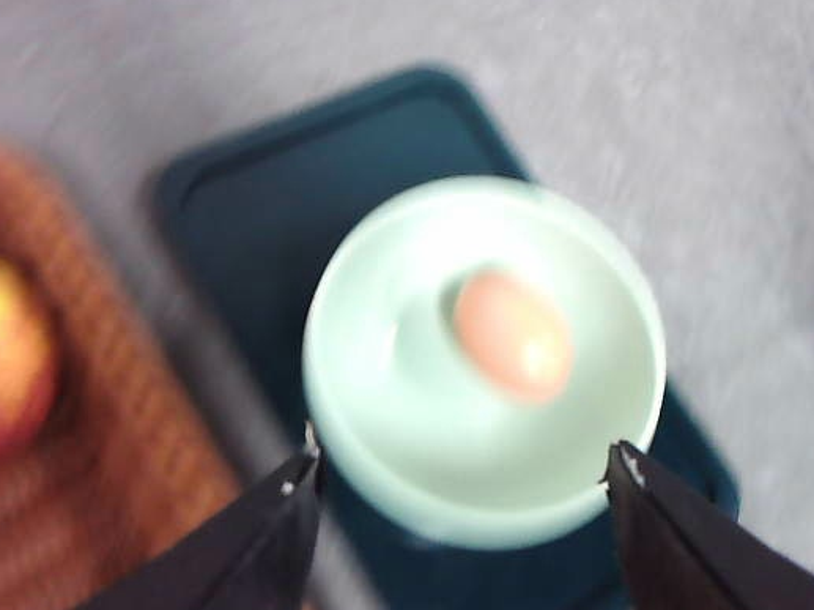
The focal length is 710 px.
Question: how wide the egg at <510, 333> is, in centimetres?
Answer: 4.3

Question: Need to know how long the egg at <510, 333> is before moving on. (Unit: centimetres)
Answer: 6.4

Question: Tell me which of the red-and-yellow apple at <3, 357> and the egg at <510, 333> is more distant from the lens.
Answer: egg

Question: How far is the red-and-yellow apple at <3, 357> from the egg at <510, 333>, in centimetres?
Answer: 19.0

